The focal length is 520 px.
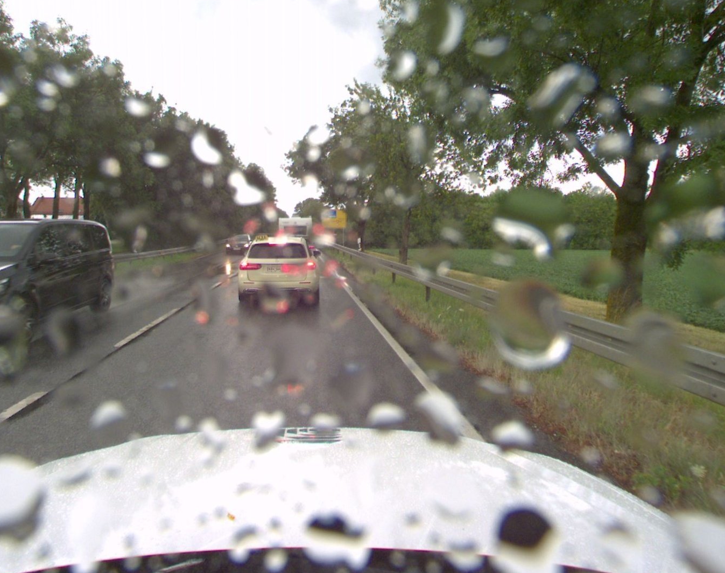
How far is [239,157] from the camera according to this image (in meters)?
62.2

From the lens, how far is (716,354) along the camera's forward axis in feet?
37.0

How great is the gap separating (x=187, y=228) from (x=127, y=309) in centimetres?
3286

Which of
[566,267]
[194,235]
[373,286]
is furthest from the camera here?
[194,235]

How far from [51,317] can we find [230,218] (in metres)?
54.4

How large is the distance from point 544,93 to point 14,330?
8.15 m

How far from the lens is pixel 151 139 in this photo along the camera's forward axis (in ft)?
108

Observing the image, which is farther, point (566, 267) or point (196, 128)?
point (566, 267)

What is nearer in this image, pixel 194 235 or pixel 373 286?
pixel 373 286

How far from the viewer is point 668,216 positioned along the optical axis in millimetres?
6191

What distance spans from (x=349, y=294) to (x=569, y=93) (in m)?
6.80

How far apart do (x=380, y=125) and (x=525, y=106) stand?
1755 centimetres

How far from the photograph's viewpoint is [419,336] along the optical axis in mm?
8060

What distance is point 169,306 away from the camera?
1107cm

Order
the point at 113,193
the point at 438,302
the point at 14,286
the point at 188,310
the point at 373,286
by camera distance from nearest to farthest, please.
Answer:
the point at 14,286 → the point at 188,310 → the point at 438,302 → the point at 373,286 → the point at 113,193

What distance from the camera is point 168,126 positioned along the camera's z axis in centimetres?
3338

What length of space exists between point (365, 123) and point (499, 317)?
2125cm

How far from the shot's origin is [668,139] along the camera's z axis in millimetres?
9166

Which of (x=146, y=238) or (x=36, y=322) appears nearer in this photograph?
(x=36, y=322)

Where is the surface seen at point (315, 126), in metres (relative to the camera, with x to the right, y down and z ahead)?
(-4.26, -13.52, 43.45)

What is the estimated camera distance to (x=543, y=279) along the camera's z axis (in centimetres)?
2889

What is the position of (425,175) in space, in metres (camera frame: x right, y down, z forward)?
(3.04, -5.70, 27.11)

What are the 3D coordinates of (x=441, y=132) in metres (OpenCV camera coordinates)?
(2.14, -4.34, 14.88)
